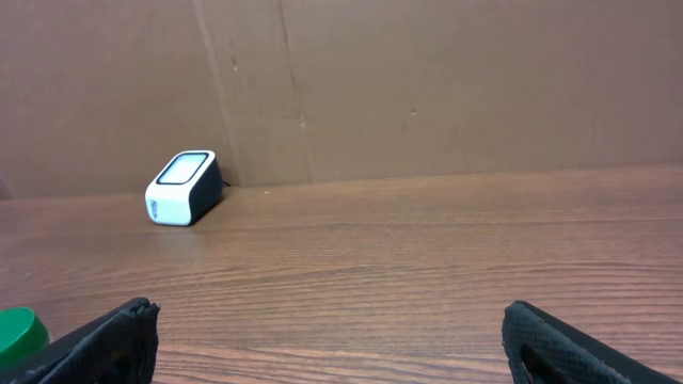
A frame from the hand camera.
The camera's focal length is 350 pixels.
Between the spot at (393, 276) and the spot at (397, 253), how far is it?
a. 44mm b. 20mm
a
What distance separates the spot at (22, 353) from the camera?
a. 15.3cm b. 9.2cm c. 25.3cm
c
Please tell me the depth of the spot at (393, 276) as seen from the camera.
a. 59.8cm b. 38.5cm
b
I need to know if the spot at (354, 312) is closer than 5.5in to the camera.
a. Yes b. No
b
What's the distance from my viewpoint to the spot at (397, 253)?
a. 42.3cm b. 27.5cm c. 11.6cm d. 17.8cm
a
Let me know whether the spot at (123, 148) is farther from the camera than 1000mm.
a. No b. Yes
a
